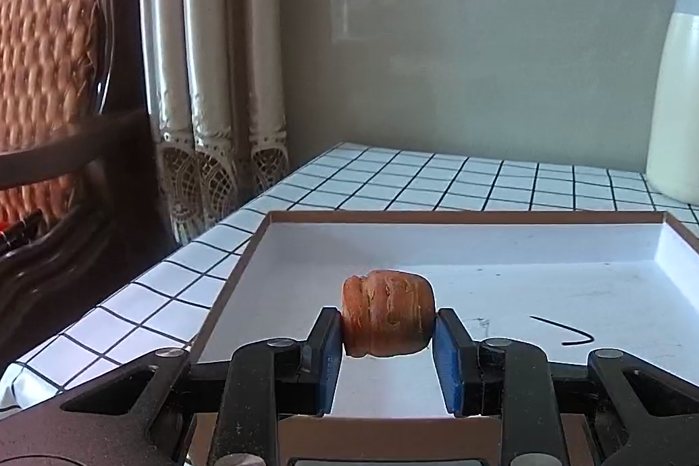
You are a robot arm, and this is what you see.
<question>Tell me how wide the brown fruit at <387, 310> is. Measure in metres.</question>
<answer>0.027 metres.</answer>
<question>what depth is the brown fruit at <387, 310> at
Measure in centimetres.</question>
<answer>14.3 centimetres.</answer>
